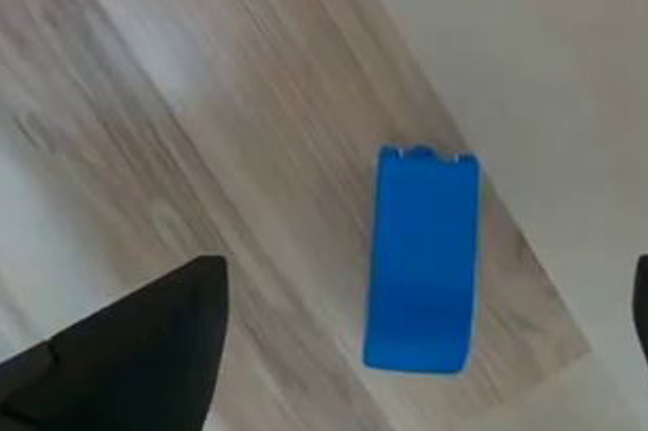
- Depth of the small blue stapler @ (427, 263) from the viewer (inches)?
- 4.5 in
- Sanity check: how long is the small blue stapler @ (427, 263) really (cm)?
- 3.8 cm
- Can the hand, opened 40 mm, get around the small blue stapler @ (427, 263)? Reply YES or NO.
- YES
